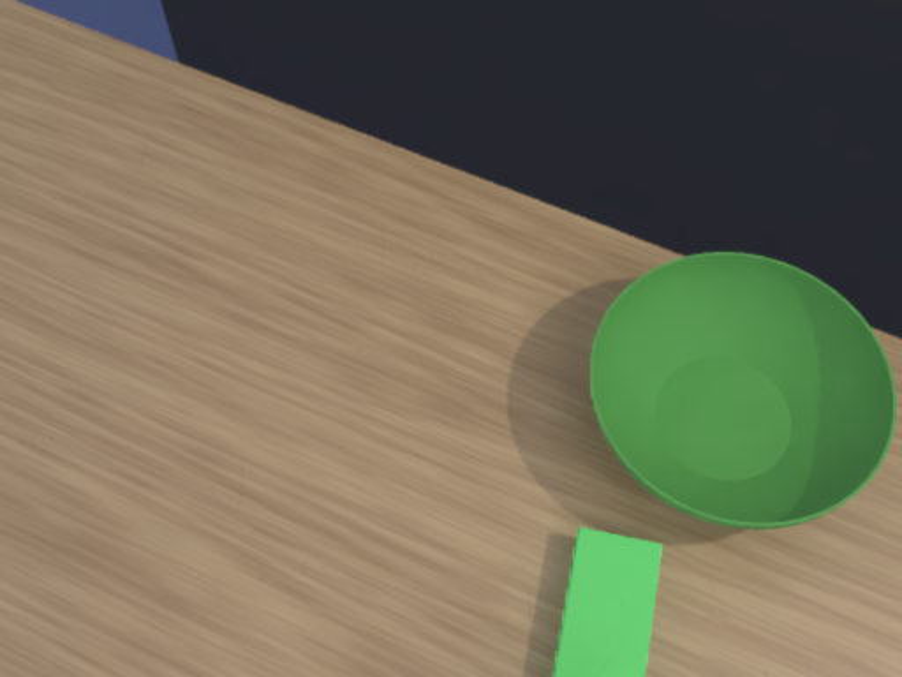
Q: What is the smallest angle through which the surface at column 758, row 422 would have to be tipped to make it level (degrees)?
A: 0
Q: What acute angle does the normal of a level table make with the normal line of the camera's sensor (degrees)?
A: 29
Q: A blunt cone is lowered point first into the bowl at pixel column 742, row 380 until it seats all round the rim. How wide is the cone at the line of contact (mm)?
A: 159
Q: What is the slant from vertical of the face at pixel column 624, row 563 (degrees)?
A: 90
